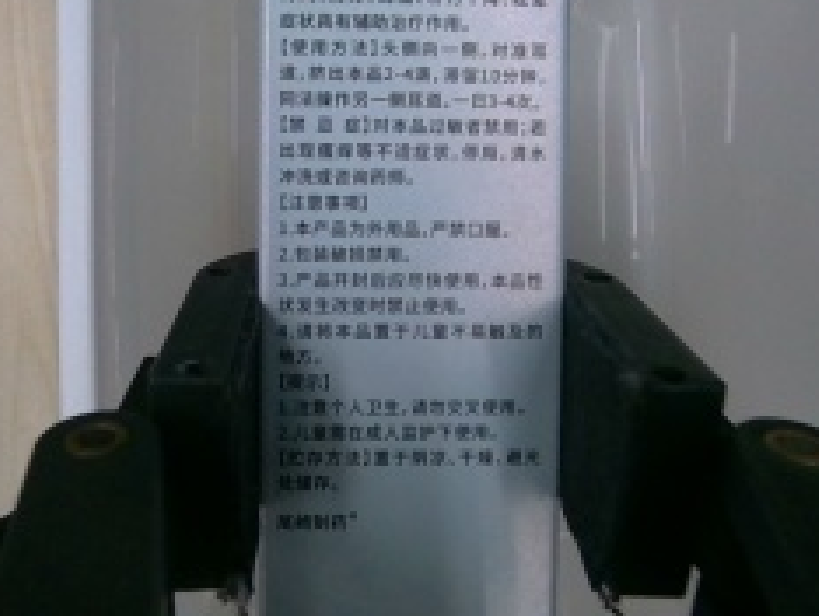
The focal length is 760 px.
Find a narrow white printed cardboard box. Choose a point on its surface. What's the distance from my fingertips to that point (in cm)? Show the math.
Where the fingertips would meet: pixel (384, 299), depth ≈ 11.2 cm
Narrow white printed cardboard box: pixel (407, 152), depth ≈ 9.1 cm
Forward = object depth − fingertip depth = 9.1 − 11.2 = -2.1 cm
Right of the fingertips ≈ 0.1 cm
Down from the fingertips ≈ -1.9 cm
Total distance = √(forward² + right² + down²) = √((-2.1)² + 0.1² + (-1.9)²) = 2.8 cm
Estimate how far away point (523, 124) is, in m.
0.092
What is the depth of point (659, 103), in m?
0.279
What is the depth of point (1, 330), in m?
0.284
